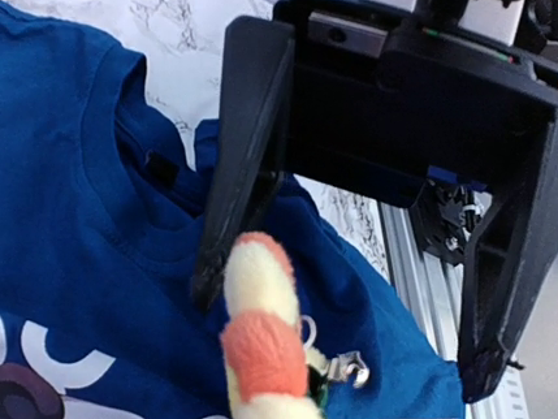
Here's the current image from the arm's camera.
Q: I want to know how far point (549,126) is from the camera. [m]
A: About 0.103 m from the camera.
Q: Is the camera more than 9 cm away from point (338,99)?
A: Yes.
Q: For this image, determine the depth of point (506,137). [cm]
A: It's 12.1 cm away.
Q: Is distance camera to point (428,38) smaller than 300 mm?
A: Yes.
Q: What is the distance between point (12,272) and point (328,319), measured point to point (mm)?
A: 140 mm or so.
